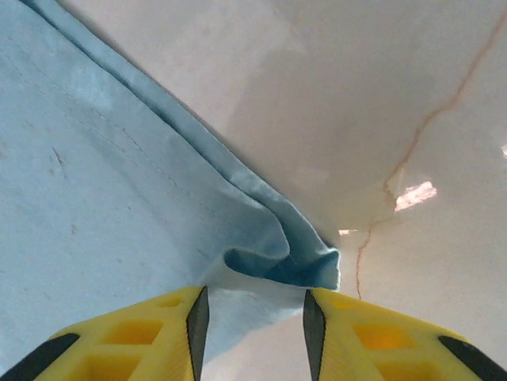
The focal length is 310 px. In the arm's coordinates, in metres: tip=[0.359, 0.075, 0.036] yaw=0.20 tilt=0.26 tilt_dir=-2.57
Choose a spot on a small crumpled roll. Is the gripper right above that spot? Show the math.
Small crumpled roll: at (292, 266)
Going straight down, the gripper lands at: (268, 261)
Offset right in the image ~ 0.008 m
Offset up in the image ~ -0.002 m
Image right, in the arm's axes = (cos(yaw), sin(yaw)) = (cos(0.20), sin(0.20)) = (0.980, 0.199)
Image up, in the arm's axes = (-sin(yaw), cos(yaw)) = (-0.199, 0.980)
Move = offset right * image right + offset up * image up = 0.008 * (0.980, 0.199) + (-0.002) * (-0.199, 0.980) = (0.008, 0.000) m
Goal = tip + move = (0.359, 0.075) + (0.008, 0.000) = (0.367, 0.075) m
Length of the move = sqrt(0.008**2 + 0.000**2) = 0.008 m
Lined up (within 0.02 m)? 0.008 < 0.02, so yes
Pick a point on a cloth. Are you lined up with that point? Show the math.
Cloth: at (119, 198)
Going straight down, the gripper lands at: (268, 261)
Offset right in the image ~ -0.058 m
Offset up in the image ~ 0.014 m
Image right, in the arm's axes = (cos(yaw), sin(yaw)) = (cos(0.20), sin(0.20)) = (0.980, 0.199)
Image up, in the arm's axes = (-sin(yaw), cos(yaw)) = (-0.199, 0.980)
Move = offset right * image right + offset up * image up = -0.058 * (0.980, 0.199) + 0.014 * (-0.199, 0.980) = (-0.060, 0.002) m
Goal = tip + move = (0.359, 0.075) + (-0.060, 0.002) = (0.299, 0.077) m
Length of the move = sqrt((-0.060)**2 + 0.002**2) = 0.060 m
Lined up (within 0.02 m)? 0.060 >= 0.02, so no
